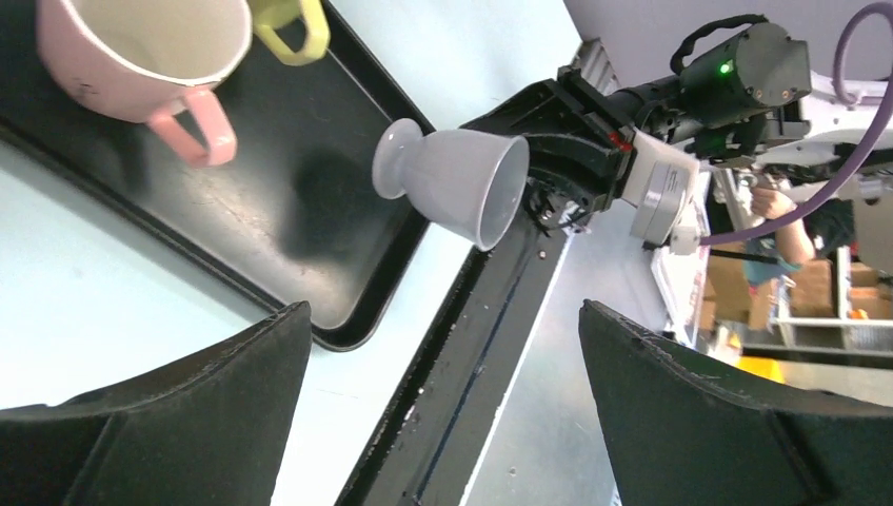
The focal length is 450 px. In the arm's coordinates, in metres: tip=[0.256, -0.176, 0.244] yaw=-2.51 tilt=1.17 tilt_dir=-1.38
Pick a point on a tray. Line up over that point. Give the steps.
Tray: pixel (277, 218)
Where the gripper would land: (207, 310)
Error right in the picture ≈ 0.048 m
Error up in the picture ≈ 0.072 m
Picture right, in the arm's axes = (cos(yaw), sin(yaw)) = (cos(-2.51), sin(-2.51)) = (-0.807, -0.590)
Picture up, in the arm's axes = (-sin(yaw), cos(yaw)) = (0.590, -0.807)
Move = error right · picture right + error up · picture up = 0.048 · (-0.807, -0.590) + 0.072 · (0.590, -0.807) = (0.004, -0.086) m
Target = tip + move = (0.256, -0.176) + (0.004, -0.086) = (0.260, -0.262) m
Length of the move = √(0.004² + (-0.086)²) = 0.086 m
Lined up already (within 0.02 m)? 0.086 ≥ 0.02, so no
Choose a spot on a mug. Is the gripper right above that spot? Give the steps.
Mug: pixel (178, 47)
Where the gripper would land: (207, 310)
Error right in the picture ≈ -0.041 m
Error up in the picture ≈ 0.160 m
Picture right, in the arm's axes = (cos(yaw), sin(yaw)) = (cos(-2.51), sin(-2.51)) = (-0.807, -0.590)
Picture up, in the arm's axes = (-sin(yaw), cos(yaw)) = (0.590, -0.807)
Move = error right · picture right + error up · picture up = -0.041 · (-0.807, -0.590) + 0.160 · (0.590, -0.807) = (0.127, -0.105) m
Target = tip + move = (0.256, -0.176) + (0.127, -0.105) = (0.383, -0.281) m
Length of the move = √(0.127² + (-0.105)²) = 0.165 m
Lined up (within 0.02 m)? 0.165 ≥ 0.02, so no
